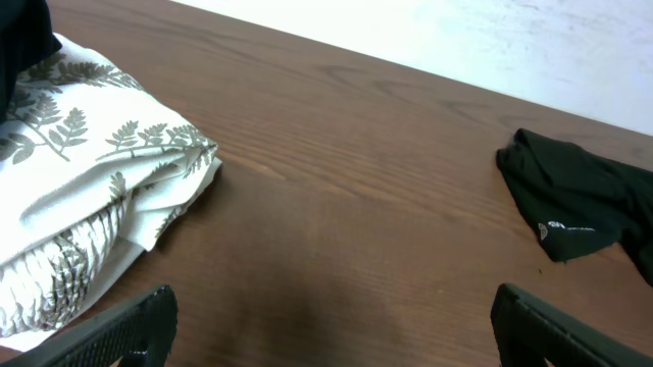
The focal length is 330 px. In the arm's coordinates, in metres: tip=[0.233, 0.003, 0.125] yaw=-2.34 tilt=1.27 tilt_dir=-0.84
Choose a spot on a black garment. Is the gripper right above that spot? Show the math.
Black garment: at (582, 193)
Going straight down, the gripper lands: below the picture
Error right in the picture ≈ 0.297 m
Error up in the picture ≈ 0.200 m
Picture right, in the arm's axes = (cos(yaw), sin(yaw)) = (cos(-2.34), sin(-2.34)) = (-0.696, -0.718)
Picture up, in the arm's axes = (-sin(yaw), cos(yaw)) = (0.718, -0.696)
Move = error right * picture right + error up * picture up = 0.297 * (-0.696, -0.718) + 0.200 * (0.718, -0.696) = (-0.063, -0.352) m
Goal = tip + move = (0.233, 0.003) + (-0.063, -0.352) = (0.170, -0.349) m
Distance to move = sqrt((-0.063)^2 + (-0.352)^2) = 0.358 m
Lined up (within 0.02 m)? 0.358 >= 0.02, so no
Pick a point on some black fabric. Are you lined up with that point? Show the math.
Black fabric: at (28, 41)
Going straight down, the gripper lands: below the picture
Error right in the picture ≈ -0.146 m
Error up in the picture ≈ 0.113 m
Picture right, in the arm's axes = (cos(yaw), sin(yaw)) = (cos(-2.34), sin(-2.34)) = (-0.696, -0.718)
Picture up, in the arm's axes = (-sin(yaw), cos(yaw)) = (0.718, -0.696)
Move = error right * picture right + error up * picture up = -0.146 * (-0.696, -0.718) + 0.113 * (0.718, -0.696) = (0.183, 0.026) m
Goal = tip + move = (0.233, 0.003) + (0.183, 0.026) = (0.416, 0.029) m
Distance to move = sqrt(0.183^2 + 0.026^2) = 0.185 m
Lined up (within 0.02 m)? 0.185 >= 0.02, so no
